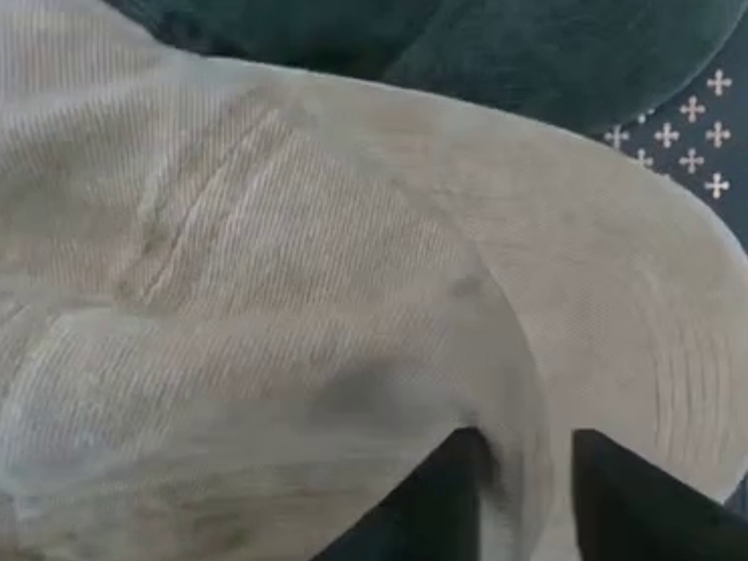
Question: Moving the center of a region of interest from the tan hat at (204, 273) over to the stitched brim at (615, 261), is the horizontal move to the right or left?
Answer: Right.

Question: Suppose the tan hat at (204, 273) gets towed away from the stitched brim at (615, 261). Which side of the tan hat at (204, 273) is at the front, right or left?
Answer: Left.

